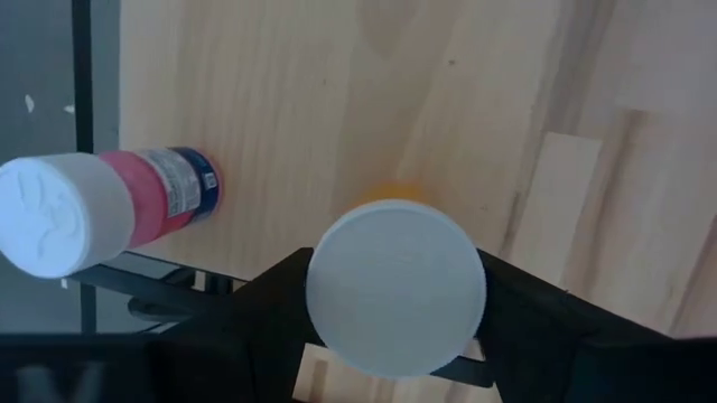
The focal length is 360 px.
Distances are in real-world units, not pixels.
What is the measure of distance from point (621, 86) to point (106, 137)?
1.44 metres

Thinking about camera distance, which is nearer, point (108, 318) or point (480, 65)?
point (480, 65)

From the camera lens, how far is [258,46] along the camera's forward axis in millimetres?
164

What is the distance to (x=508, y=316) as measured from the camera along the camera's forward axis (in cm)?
8.1

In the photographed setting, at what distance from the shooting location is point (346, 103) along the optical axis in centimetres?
16.3

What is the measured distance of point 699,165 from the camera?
10.67 inches

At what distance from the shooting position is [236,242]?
0.610ft

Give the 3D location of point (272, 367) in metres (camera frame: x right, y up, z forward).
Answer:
(-0.017, -0.031, 0.069)

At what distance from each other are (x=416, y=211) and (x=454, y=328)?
0.099ft

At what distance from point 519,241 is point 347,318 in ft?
0.84

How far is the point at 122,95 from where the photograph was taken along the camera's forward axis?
0.592 feet

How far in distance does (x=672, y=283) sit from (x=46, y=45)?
1.69 m

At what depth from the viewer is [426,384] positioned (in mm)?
350

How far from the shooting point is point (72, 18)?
1.16 m

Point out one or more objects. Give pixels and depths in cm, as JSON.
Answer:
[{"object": "white cap", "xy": [394, 284], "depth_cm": 8.6}, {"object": "pinkish bottle", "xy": [113, 207], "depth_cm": 11.5}]

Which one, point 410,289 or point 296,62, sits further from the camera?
point 296,62

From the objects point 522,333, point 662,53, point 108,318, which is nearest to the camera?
point 522,333

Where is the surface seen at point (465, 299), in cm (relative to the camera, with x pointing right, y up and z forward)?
(2.5, -2.3, 8.6)
